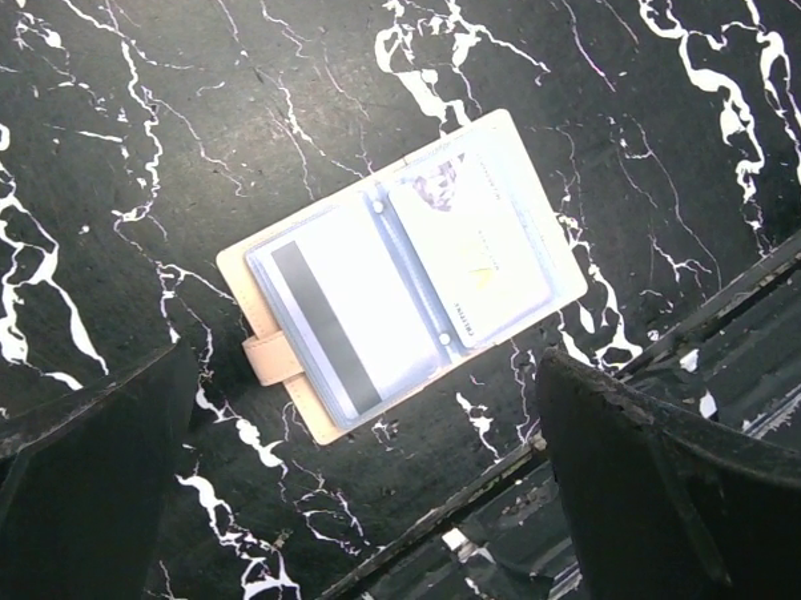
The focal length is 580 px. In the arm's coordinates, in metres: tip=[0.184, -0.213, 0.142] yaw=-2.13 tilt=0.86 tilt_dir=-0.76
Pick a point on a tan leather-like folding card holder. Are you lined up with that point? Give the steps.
Tan leather-like folding card holder: at (276, 357)
Where the gripper would land if lowered vertically: (308, 316)
Offset right in the picture ≈ -0.014 m
Offset up in the picture ≈ -0.018 m
Picture right, in the arm's axes = (cos(yaw), sin(yaw)) = (cos(-2.13), sin(-2.13)) = (-0.531, -0.848)
Picture up, in the arm's axes = (-sin(yaw), cos(yaw)) = (0.848, -0.531)
Move = offset right * picture right + offset up * picture up = -0.014 * (-0.531, -0.848) + (-0.018) * (0.848, -0.531) = (-0.008, 0.021) m
Target = tip + move = (0.184, -0.213) + (-0.008, 0.021) = (0.176, -0.192) m
Length of the move = sqrt((-0.008)^2 + 0.021^2) = 0.022 m
Lined up (within 0.02 m)? 0.022 >= 0.02, so no
